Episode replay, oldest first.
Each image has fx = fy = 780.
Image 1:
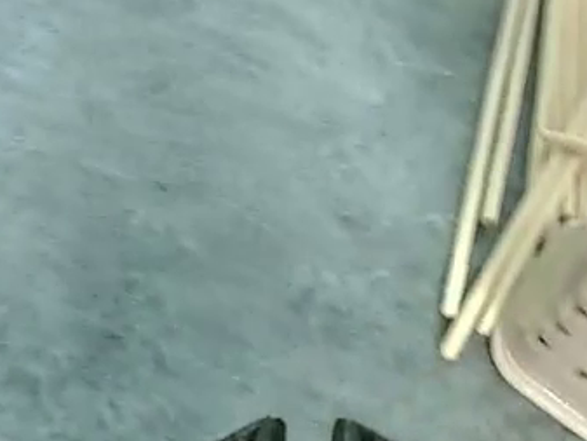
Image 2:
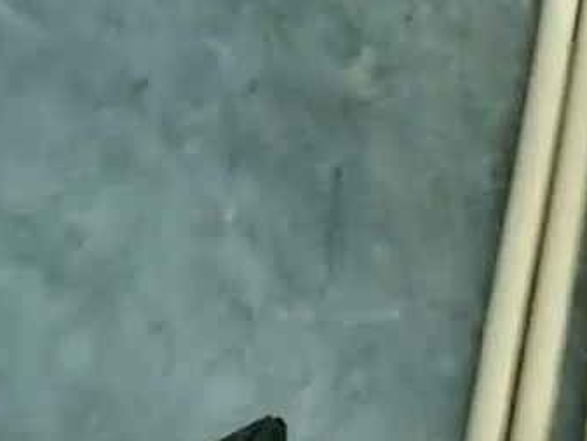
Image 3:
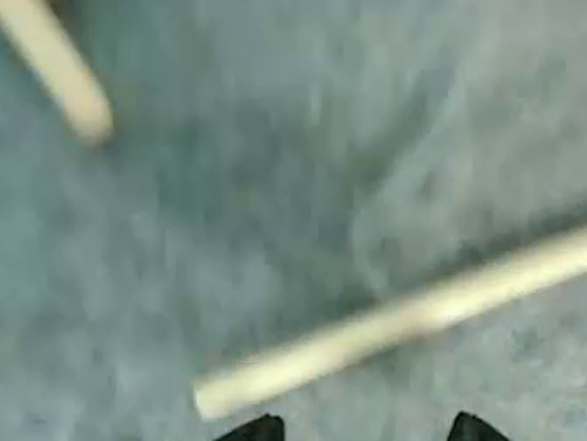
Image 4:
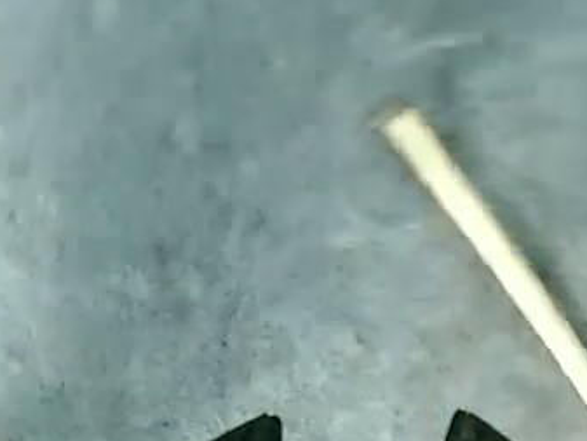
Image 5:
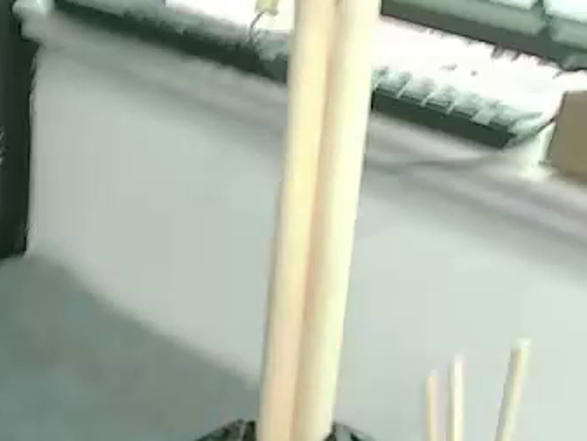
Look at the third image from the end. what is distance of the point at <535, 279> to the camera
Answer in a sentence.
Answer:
It's 12.8 centimeters away.
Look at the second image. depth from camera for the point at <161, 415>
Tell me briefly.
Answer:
Roughly 14.4 centimeters.
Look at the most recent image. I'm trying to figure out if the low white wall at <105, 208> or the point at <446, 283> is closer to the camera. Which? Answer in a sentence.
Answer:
The closer one is the point at <446, 283>.
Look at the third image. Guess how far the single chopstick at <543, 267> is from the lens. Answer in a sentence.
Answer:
The single chopstick at <543, 267> sits about 12.8 centimeters away.
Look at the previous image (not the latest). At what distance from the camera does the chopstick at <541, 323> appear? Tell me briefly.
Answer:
Around 15.9 centimeters.
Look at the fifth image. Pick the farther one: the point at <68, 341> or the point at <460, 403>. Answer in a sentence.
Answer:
That's the point at <68, 341>.
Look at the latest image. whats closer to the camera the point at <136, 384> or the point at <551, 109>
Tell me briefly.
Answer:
Should be the point at <551, 109>.
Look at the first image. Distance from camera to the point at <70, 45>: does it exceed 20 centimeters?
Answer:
Yes.
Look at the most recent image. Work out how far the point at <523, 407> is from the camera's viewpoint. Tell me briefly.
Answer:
Approximately 58.2 centimeters.
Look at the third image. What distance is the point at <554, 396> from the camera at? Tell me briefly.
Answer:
13.8 centimeters from the camera.
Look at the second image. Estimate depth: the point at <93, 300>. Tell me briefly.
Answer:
Approximately 14.7 centimeters.
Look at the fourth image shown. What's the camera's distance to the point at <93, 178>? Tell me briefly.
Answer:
Maybe 17.0 centimeters.
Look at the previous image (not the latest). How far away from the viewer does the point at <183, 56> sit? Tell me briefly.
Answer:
Looks like 15.4 centimeters.
